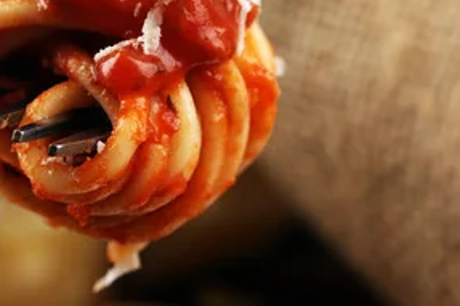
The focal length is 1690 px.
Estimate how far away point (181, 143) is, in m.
0.248
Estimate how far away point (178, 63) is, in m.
0.247
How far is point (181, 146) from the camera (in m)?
0.248
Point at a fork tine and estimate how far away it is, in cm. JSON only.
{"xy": [61, 124], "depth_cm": 24.3}
